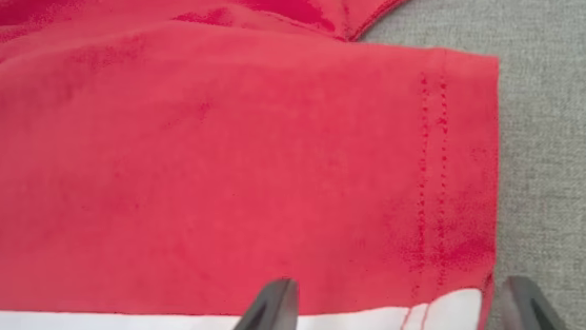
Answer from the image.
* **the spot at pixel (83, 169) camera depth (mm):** 163
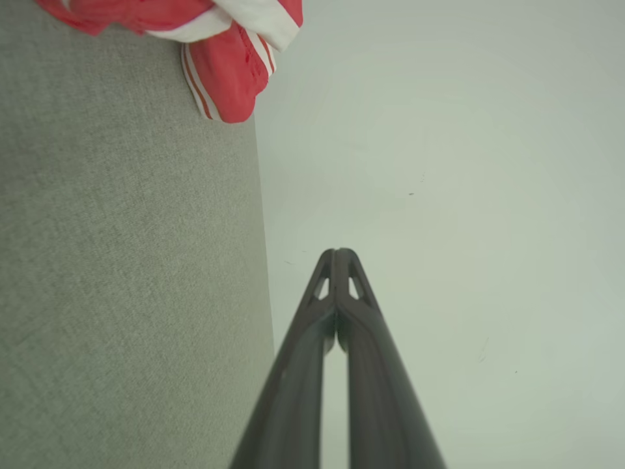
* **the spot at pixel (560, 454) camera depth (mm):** 766
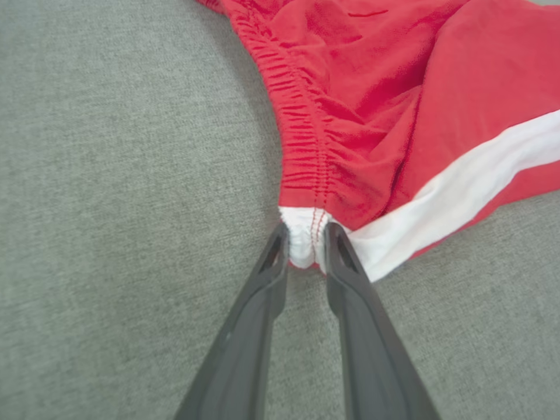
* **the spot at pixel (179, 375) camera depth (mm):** 95
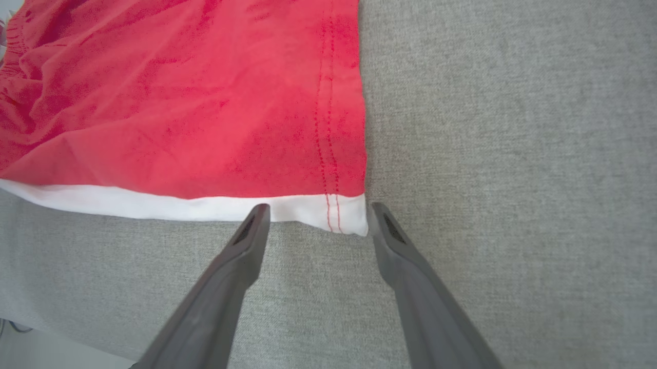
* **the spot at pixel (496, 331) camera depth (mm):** 94
